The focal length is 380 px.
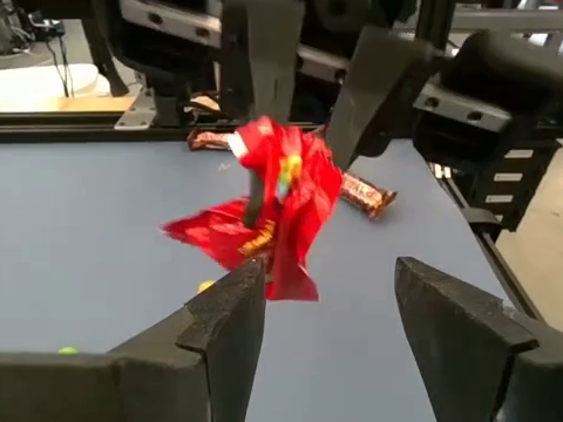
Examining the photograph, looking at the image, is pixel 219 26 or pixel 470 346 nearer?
pixel 470 346

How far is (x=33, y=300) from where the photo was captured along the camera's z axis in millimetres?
334

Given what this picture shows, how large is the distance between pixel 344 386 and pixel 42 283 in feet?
0.92

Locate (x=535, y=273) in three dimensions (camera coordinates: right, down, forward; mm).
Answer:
(1009, 249, 1457)

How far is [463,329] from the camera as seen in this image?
6.8 cm

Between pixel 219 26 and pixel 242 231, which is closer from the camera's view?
pixel 242 231

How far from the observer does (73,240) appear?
395 millimetres

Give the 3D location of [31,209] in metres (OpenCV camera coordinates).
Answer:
(-0.283, -0.002, 0.438)

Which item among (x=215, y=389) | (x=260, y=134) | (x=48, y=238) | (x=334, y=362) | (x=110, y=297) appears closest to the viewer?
(x=215, y=389)

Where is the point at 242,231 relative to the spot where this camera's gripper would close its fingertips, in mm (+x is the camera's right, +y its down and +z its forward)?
(-27, -13, 15)

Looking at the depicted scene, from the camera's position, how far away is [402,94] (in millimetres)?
144

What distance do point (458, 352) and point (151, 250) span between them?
0.35 m

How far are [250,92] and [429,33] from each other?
43.3 centimetres

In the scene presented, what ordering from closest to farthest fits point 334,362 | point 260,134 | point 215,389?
point 215,389, point 260,134, point 334,362

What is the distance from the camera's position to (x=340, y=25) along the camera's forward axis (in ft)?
0.48

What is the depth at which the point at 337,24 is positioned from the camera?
0.483 feet

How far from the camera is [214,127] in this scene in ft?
1.86

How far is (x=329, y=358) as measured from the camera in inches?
11.20

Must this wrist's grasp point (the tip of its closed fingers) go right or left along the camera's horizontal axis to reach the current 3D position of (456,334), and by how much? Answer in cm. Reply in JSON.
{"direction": "right", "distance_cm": 1.9}

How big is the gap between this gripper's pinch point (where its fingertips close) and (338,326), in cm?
21.3

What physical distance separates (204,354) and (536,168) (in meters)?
0.69

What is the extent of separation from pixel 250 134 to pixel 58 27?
1136 mm

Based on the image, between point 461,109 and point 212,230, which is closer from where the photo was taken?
point 212,230

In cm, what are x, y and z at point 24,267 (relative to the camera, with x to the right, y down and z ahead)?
(-24.3, 5.4, 36.6)

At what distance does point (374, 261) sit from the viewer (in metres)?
0.36

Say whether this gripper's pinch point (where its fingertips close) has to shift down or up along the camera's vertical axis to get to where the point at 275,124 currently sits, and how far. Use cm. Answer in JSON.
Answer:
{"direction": "up", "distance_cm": 4.7}
